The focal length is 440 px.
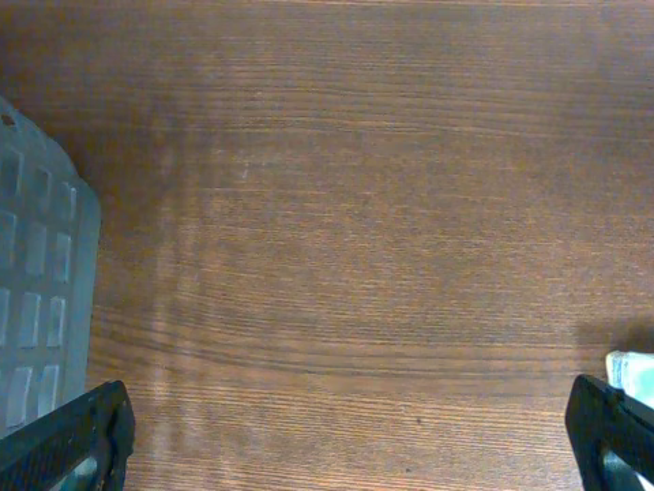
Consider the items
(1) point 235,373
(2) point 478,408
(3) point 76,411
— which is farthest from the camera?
(1) point 235,373

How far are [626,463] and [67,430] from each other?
0.313ft

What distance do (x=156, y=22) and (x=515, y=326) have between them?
0.351 m

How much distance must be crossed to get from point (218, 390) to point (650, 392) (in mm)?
252

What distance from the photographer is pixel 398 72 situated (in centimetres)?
32.0

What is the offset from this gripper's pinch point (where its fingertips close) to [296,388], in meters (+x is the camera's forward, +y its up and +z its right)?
(0.184, -0.055, -0.024)

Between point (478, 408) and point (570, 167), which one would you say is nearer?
point (478, 408)

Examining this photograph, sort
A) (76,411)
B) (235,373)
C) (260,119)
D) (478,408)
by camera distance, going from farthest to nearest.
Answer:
(260,119), (235,373), (478,408), (76,411)

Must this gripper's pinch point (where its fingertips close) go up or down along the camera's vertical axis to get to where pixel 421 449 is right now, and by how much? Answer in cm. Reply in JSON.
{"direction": "down", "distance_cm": 8.8}

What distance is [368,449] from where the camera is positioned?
0.265 meters

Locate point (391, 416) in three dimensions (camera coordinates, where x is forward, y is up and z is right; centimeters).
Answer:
(26.8, -10.4, 4.0)

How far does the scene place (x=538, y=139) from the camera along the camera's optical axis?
0.968 ft

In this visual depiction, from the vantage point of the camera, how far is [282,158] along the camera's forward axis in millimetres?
316

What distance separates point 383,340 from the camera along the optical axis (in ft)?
0.913

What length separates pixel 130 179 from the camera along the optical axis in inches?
12.86

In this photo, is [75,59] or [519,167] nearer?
[519,167]

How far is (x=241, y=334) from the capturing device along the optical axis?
11.45 inches

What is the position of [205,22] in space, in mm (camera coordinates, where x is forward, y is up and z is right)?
(351, 174, -95)

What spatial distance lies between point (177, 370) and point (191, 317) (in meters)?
0.035

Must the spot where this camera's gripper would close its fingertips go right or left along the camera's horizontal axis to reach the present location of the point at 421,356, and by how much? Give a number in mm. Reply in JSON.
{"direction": "right", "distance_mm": 55}

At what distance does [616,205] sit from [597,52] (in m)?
0.115

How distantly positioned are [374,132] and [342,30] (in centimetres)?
8.9

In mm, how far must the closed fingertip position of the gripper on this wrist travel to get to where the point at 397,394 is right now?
188

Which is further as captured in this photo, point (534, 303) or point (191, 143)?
point (191, 143)

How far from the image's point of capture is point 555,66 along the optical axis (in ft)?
1.004

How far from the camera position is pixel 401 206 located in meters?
0.297

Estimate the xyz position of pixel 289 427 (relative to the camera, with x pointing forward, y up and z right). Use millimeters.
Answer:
(274, -112, -23)
